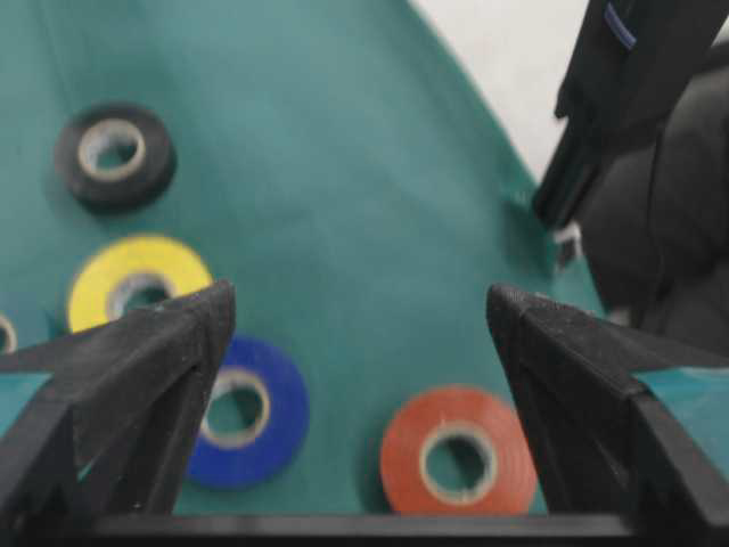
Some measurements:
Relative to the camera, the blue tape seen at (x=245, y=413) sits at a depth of 37.5 cm.
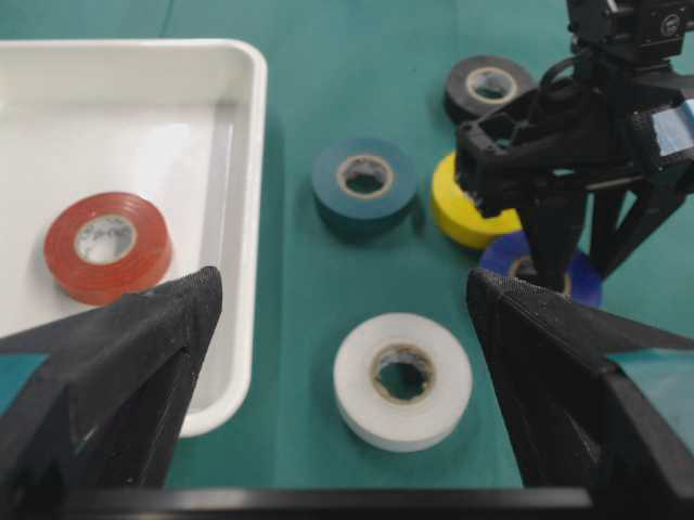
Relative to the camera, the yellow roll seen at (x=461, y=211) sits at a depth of 44.9 cm.
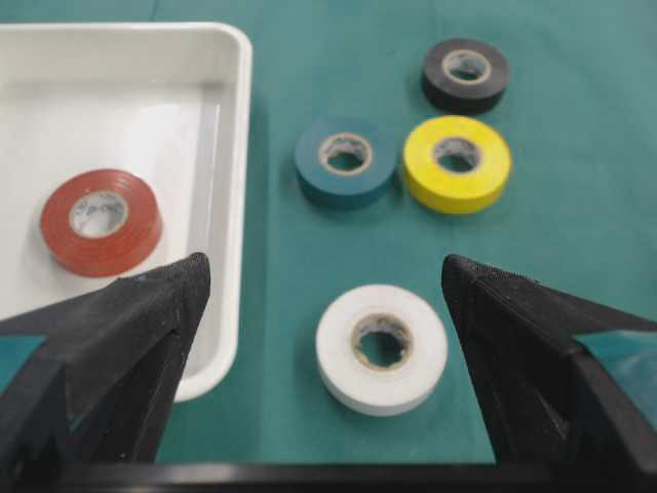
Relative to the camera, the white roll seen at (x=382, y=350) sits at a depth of 40.7 cm.
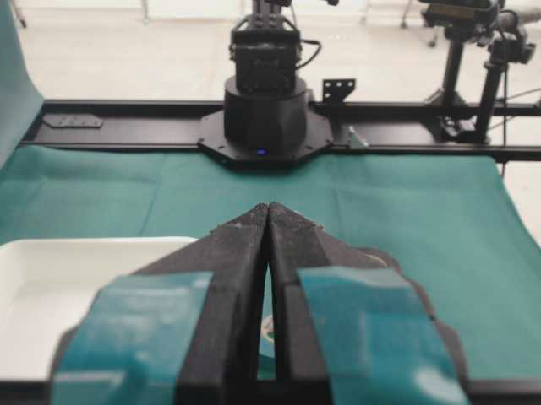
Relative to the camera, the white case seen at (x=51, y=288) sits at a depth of 56.3 cm.
